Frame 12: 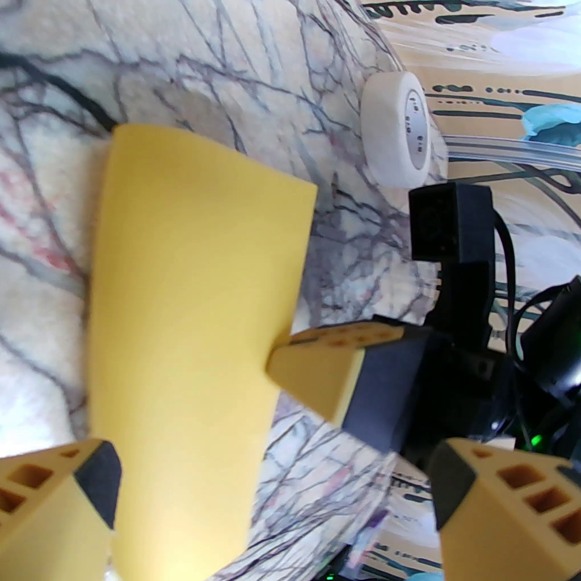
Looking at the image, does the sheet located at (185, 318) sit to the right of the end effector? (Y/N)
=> N.
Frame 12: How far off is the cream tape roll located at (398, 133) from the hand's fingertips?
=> 11.0 inches.
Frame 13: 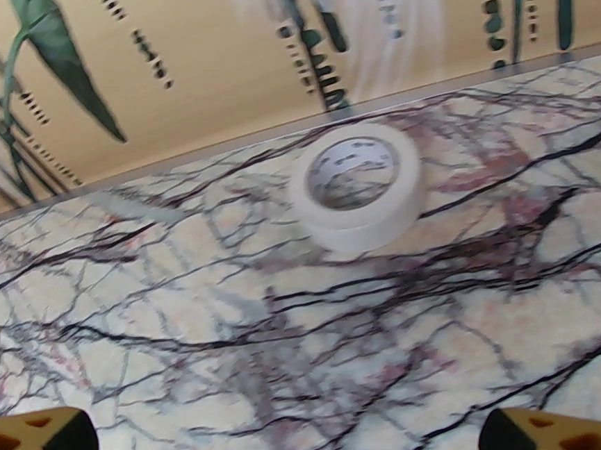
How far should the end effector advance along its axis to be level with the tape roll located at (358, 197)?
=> 11.4 inches.
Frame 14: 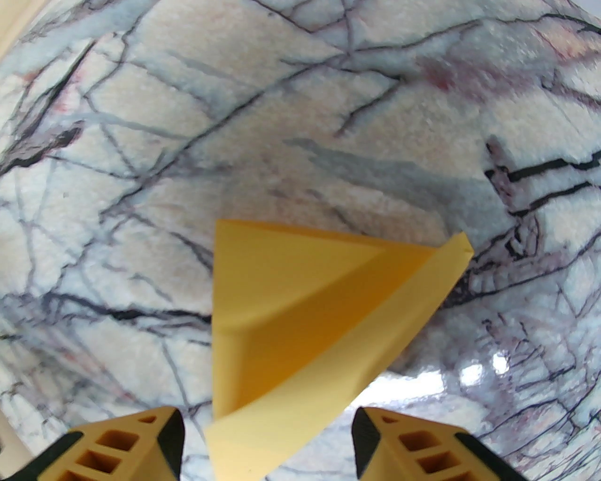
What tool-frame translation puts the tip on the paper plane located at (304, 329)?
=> Right by 0.4 inches, up by 0.4 inches, forward by 0.9 inches.
